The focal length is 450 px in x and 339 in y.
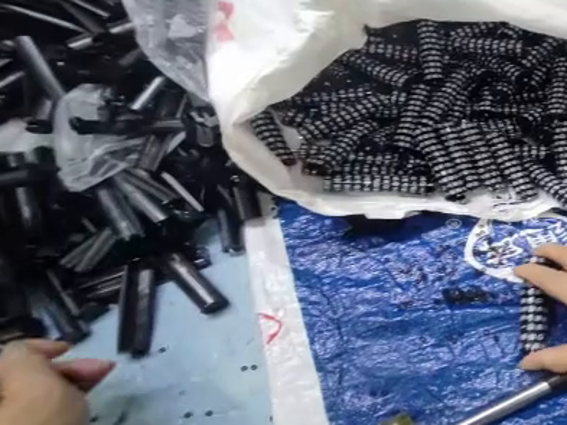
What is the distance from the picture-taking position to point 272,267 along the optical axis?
0.469m

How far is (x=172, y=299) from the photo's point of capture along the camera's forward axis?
50.4 cm

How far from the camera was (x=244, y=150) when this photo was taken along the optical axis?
38.8 cm

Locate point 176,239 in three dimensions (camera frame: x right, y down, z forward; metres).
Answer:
(-0.087, 0.032, 0.518)

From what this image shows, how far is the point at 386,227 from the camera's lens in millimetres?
452

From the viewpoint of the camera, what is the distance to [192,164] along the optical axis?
19.40 inches

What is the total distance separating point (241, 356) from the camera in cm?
44.0

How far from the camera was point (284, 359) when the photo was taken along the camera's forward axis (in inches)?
16.03

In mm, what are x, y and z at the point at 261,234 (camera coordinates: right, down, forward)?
(-17, 29, 506)

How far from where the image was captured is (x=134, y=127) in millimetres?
528

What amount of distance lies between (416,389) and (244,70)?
1.316 feet

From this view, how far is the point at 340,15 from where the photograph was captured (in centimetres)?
33.3

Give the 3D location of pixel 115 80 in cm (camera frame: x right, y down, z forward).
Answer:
(-14.2, -16.7, 53.1)
